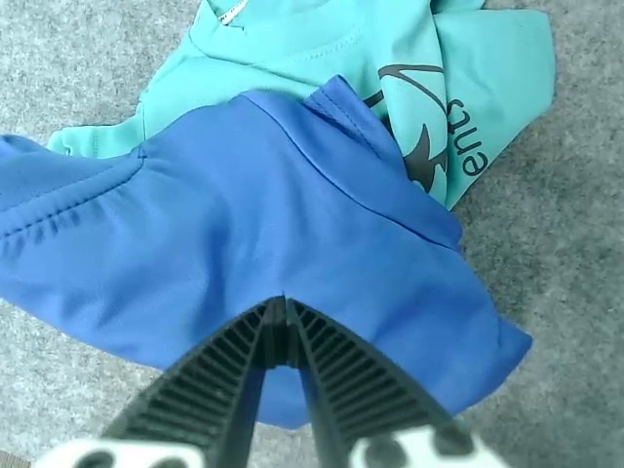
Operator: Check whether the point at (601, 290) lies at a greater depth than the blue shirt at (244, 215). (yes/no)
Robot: yes
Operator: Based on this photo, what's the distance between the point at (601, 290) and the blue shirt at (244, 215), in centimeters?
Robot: 20.3 centimeters
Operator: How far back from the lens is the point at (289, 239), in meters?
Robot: 0.177 meters
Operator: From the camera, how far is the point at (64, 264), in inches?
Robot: 5.9 inches
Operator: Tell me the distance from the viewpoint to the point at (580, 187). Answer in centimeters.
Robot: 24.2 centimeters
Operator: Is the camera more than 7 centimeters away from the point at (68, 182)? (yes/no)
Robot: yes
